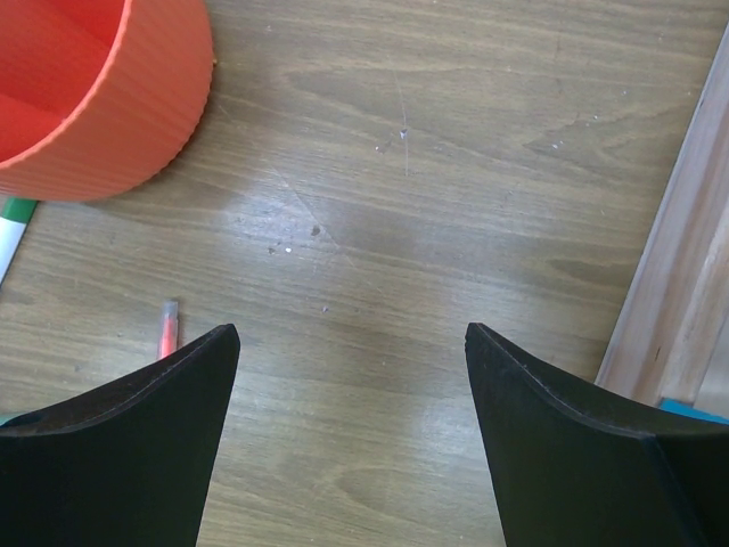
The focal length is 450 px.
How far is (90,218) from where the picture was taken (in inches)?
9.89

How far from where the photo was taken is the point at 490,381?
11.9 centimetres

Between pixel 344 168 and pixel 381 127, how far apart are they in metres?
0.029

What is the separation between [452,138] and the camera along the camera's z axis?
238 millimetres

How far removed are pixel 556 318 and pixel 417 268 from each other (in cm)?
7.9

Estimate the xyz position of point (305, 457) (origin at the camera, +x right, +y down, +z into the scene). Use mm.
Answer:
(-35, 102, 249)

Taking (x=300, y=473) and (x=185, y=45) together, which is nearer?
(x=185, y=45)

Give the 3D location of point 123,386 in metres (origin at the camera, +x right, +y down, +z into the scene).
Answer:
(-0.051, 0.023, 0.093)

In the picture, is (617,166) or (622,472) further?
(617,166)

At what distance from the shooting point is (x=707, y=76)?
0.228 metres

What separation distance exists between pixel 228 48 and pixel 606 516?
26.5 cm

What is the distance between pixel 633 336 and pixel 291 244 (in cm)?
18.1

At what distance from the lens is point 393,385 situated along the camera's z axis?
245 millimetres

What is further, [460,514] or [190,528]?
[460,514]

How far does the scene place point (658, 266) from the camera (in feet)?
0.708

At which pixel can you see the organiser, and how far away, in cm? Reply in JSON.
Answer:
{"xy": [125, 103], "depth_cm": 16.6}

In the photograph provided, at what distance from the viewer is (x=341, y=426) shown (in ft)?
0.812

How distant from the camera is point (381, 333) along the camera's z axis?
244 mm
